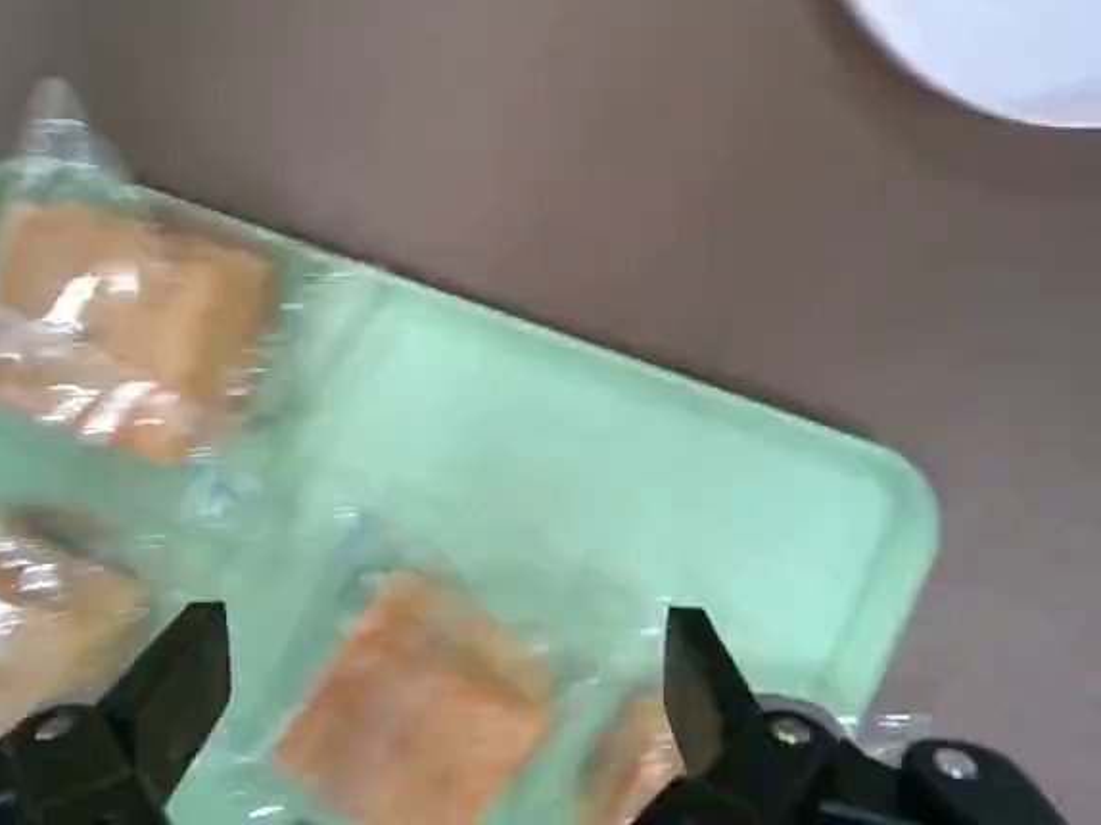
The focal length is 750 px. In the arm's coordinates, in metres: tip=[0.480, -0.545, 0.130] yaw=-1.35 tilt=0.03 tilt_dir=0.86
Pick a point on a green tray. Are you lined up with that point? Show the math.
Green tray: at (507, 440)
Spot straight below the gripper: (480, 473)
Offset right in the image ~ 0.010 m
Offset up in the image ~ 0.012 m
Image right, in the arm's axes = (cos(yaw), sin(yaw)) = (cos(-1.35), sin(-1.35)) = (0.219, -0.976)
Image up, in the arm's axes = (-sin(yaw), cos(yaw)) = (0.976, 0.219)
Move = offset right * image right + offset up * image up = 0.010 * (0.219, -0.976) + 0.012 * (0.976, 0.219) = (0.014, -0.007) m
New position = tip + move = (0.480, -0.545) + (0.014, -0.007) = (0.494, -0.552) m
Distance to move = sqrt(0.014**2 + (-0.007)**2) = 0.016 m
Lined up (within 0.02 m)? 0.016 < 0.02, so yes
